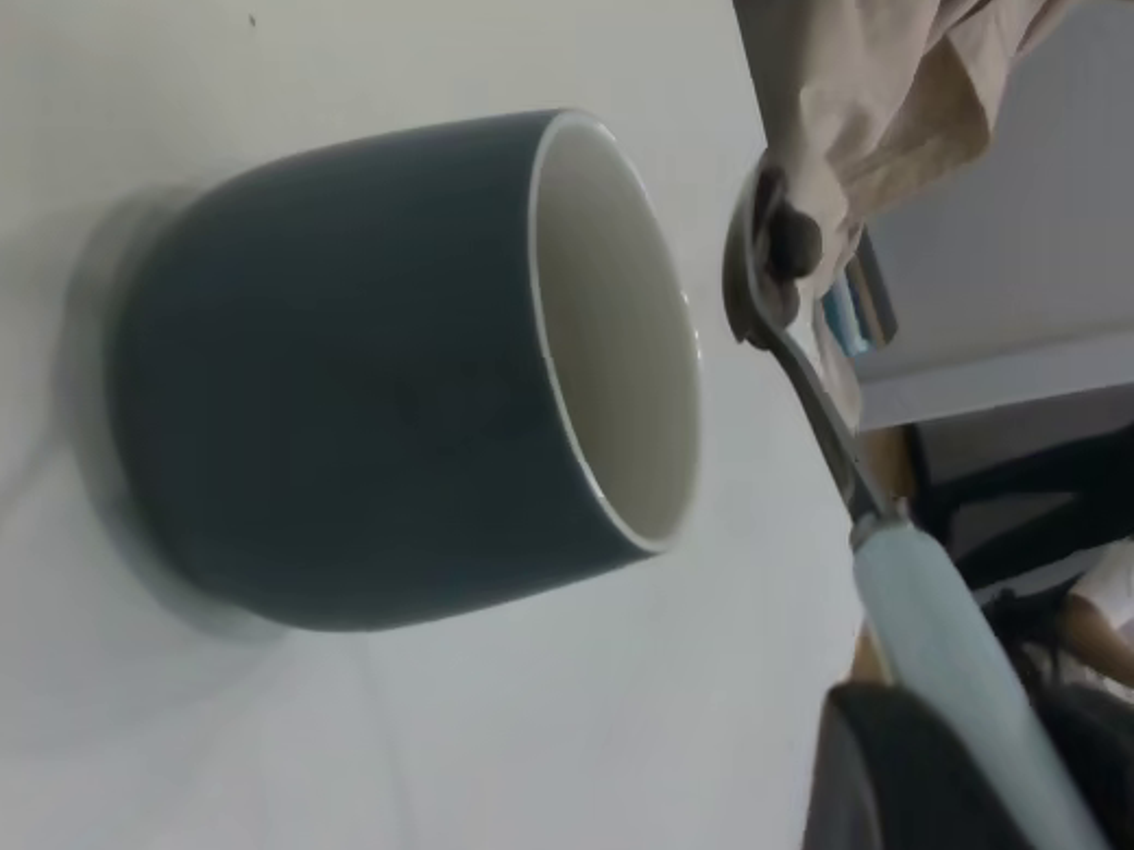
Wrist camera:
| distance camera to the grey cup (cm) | 21.1 |
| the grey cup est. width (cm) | 11.3 |
